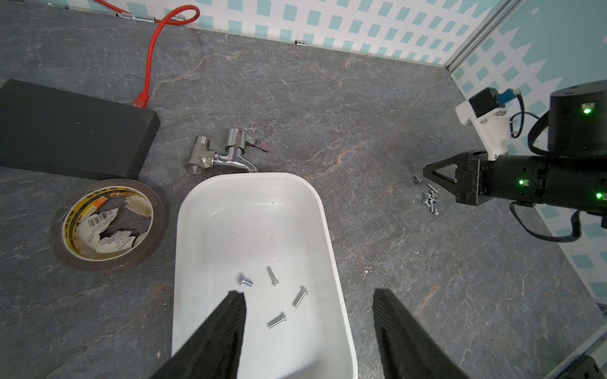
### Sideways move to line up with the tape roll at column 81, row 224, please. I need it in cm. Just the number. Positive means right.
-25.3

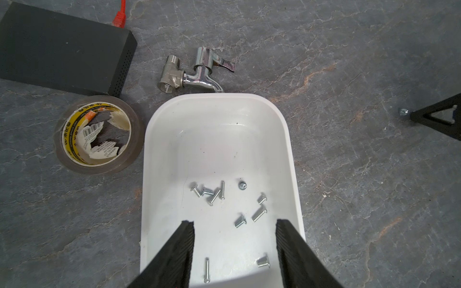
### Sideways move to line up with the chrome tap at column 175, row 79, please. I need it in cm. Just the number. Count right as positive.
-8.3

